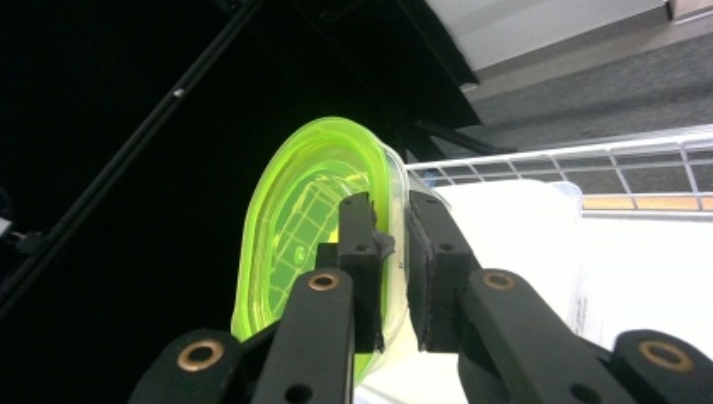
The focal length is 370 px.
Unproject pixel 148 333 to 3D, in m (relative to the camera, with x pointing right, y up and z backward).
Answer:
(-0.579, -0.367, -1.021)

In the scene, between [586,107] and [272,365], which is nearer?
[272,365]

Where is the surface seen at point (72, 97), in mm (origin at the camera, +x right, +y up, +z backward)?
(-736, 270, -946)

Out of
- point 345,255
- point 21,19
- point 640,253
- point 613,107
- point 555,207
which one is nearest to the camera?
point 345,255

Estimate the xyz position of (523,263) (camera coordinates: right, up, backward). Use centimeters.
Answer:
(7.1, -2.6, -15.5)

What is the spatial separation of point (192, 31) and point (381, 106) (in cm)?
72.4

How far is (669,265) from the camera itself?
172 millimetres

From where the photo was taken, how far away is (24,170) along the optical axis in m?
0.89

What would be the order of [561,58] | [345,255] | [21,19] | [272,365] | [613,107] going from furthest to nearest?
[561,58] > [613,107] > [21,19] > [345,255] > [272,365]

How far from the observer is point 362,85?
1.46 metres

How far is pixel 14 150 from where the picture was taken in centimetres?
87.9

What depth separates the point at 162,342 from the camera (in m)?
1.04

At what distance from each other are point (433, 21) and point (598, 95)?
0.75 m

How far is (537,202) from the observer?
16.6cm

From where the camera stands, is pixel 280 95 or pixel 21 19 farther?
pixel 280 95

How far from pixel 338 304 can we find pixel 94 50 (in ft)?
4.01

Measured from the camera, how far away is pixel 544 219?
15.9 centimetres

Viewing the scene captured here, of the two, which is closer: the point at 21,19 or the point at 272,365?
the point at 272,365

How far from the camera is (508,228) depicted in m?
0.17

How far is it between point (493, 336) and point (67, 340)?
3.857 ft

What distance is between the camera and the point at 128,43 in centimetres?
102.5

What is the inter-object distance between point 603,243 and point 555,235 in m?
0.07
